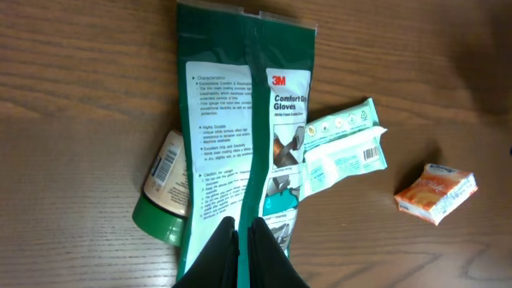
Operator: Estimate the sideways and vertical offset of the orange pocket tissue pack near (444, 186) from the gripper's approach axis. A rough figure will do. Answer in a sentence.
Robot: Go 24 centimeters right and 12 centimeters down.
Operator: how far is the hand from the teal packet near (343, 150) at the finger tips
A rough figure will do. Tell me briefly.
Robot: roughly 24 centimeters
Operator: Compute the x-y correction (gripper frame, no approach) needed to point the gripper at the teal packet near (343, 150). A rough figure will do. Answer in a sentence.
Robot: It's 11 centimeters right and 8 centimeters down.
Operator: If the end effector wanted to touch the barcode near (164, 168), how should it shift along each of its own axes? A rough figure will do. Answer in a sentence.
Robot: Move 6 centimeters left, 5 centimeters down and 12 centimeters forward.
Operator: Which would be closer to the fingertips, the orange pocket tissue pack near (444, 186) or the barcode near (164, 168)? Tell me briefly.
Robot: Should be the barcode.
